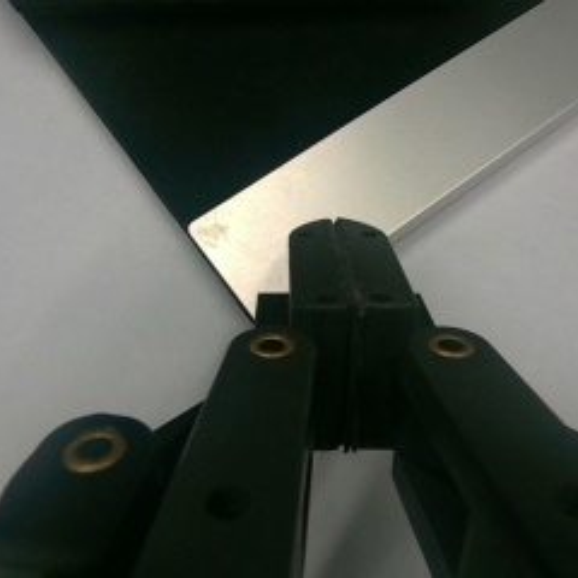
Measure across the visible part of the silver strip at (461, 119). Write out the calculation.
Real size ≈ 2.9 cm
Opposite edges: (431, 71), (492, 169)
Size in the image = √((492 − 431)² + (169 − 71)²) = 115 px
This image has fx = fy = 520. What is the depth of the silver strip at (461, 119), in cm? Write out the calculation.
Distance = focal length × real size / size in the image = 520 × 2.9 / 115 = 13.1 cm
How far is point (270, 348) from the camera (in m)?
0.08
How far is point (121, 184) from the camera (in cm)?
12.6
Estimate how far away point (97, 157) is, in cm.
13.0
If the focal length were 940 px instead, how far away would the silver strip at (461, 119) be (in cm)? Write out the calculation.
Distance = focal length × real size / size in the image = 940 × 2.9 / 115 = 23.7 cm
